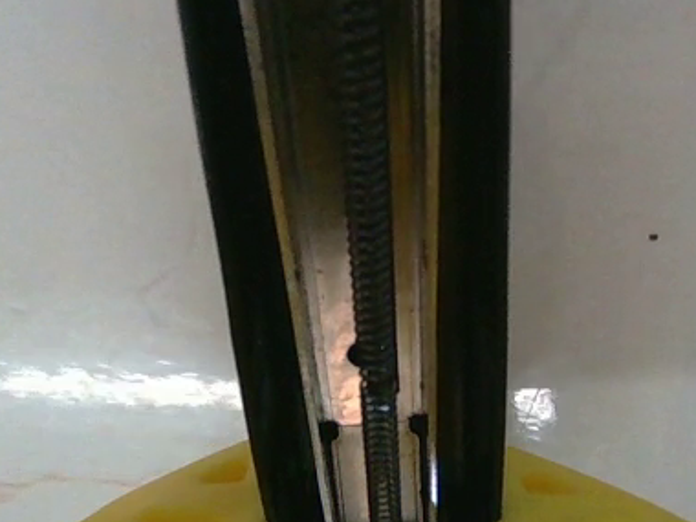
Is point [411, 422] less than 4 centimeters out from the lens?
No.

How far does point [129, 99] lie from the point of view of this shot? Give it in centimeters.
9.3 centimeters.

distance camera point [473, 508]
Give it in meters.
0.074 meters.

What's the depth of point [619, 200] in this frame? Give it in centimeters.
9.5 centimeters.

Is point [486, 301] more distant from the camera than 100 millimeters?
No.

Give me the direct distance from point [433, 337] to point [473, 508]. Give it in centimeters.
1.9 centimeters.

